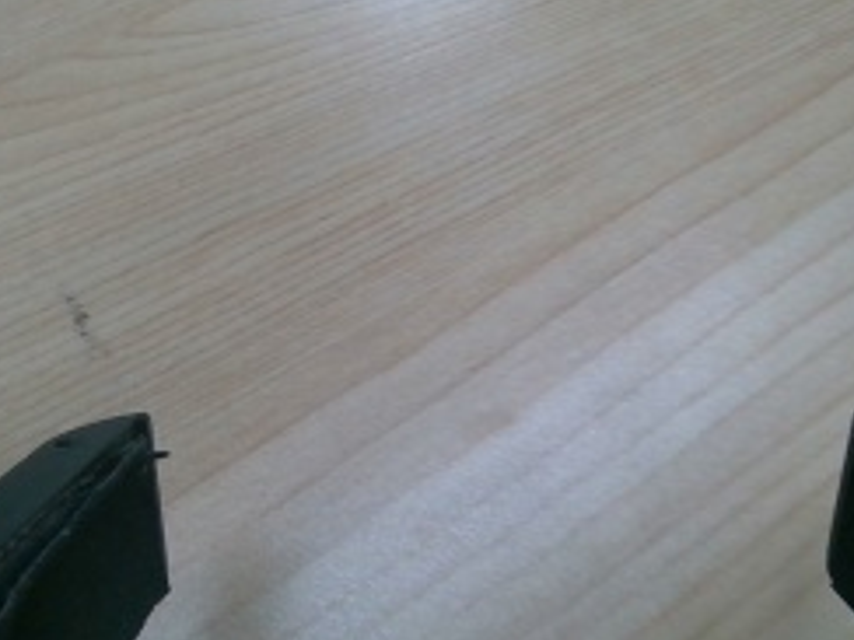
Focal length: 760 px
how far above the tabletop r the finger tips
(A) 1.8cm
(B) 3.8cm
(A)
